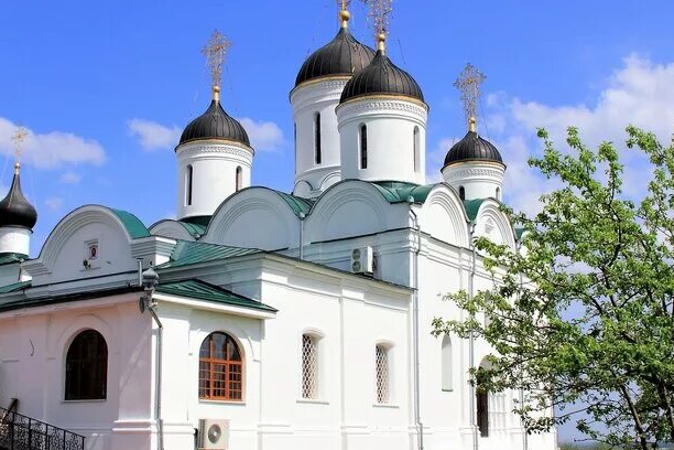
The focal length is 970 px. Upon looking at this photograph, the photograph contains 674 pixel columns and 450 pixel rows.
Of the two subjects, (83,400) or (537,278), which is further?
(83,400)

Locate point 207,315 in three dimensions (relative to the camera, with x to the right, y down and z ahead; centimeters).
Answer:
(-286, 201, 2146)

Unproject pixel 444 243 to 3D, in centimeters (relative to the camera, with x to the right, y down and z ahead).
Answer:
(323, 55, 2917)

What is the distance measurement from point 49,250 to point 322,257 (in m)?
7.81

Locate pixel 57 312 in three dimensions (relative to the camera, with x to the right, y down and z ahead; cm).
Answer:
(-627, 197, 2187)

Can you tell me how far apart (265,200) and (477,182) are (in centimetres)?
1365

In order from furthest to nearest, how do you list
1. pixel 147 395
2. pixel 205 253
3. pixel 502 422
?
pixel 502 422
pixel 205 253
pixel 147 395

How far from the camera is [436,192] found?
29812 millimetres

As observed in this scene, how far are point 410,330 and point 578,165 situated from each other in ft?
57.6

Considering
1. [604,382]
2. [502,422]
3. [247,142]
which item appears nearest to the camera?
[604,382]

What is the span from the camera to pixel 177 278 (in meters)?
25.2

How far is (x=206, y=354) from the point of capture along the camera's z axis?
21.5m

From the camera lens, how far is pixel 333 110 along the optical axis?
34413 mm

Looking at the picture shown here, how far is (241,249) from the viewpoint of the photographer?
2416 centimetres

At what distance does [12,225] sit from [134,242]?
54.4 ft

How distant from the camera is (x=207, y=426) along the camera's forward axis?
20.5 metres

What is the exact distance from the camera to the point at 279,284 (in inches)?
925

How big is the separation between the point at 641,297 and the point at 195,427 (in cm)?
1284

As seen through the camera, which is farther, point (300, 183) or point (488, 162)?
point (488, 162)

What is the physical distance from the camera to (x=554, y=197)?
34.3ft

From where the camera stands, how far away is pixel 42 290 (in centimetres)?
2779

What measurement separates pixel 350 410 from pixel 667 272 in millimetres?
16118

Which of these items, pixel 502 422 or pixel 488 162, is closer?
pixel 502 422
